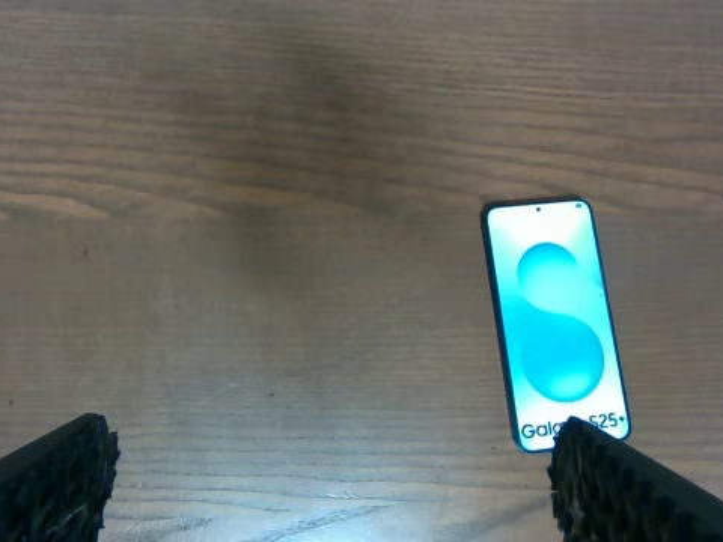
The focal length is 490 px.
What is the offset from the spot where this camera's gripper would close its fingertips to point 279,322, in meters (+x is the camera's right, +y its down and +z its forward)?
(-0.045, -0.002, 0.206)

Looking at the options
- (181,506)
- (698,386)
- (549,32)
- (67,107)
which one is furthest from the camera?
(549,32)

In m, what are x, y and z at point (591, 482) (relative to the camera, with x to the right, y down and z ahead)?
(0.039, 0.036, 0.084)

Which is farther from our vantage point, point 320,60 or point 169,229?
point 320,60

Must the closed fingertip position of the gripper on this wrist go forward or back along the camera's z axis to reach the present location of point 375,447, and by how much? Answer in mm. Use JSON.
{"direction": "forward", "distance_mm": 203}

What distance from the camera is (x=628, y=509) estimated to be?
74 millimetres

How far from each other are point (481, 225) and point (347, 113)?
0.384 ft

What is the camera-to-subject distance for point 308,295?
30.7cm

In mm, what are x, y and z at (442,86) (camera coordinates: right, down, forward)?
(56, -128, 343)

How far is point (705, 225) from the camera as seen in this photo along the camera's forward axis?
0.354 metres

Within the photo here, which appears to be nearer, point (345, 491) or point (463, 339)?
point (345, 491)

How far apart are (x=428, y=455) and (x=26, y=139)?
0.320 m

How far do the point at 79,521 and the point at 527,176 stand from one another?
32.5 centimetres

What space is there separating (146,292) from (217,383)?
0.070 m

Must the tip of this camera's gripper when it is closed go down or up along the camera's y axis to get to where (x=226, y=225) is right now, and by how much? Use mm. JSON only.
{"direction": "up", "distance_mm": 63}

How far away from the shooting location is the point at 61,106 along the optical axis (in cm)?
30.3

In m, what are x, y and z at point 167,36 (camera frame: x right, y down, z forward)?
(-0.130, -0.157, 0.321)

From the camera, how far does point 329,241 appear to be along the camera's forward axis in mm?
314

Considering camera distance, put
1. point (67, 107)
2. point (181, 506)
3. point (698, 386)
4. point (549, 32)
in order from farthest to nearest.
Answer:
point (549, 32), point (698, 386), point (67, 107), point (181, 506)

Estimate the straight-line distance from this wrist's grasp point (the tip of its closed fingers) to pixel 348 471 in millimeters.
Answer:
217

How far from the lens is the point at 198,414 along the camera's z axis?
0.286 m

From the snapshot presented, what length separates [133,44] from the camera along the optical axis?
0.317 metres

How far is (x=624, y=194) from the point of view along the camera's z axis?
350mm

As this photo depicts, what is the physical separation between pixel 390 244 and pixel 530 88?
156 mm

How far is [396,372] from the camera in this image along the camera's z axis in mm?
307

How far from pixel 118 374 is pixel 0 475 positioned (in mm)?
241
